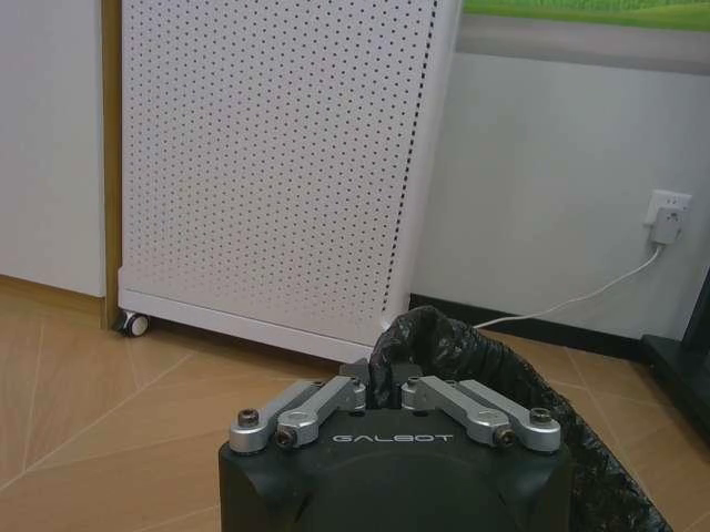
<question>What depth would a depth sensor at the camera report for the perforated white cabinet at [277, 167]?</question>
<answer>73.0 cm</answer>
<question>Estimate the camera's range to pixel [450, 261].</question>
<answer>118.6 cm</answer>
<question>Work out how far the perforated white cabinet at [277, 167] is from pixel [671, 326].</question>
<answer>104.0 cm</answer>
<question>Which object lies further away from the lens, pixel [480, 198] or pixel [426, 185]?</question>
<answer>pixel [480, 198]</answer>
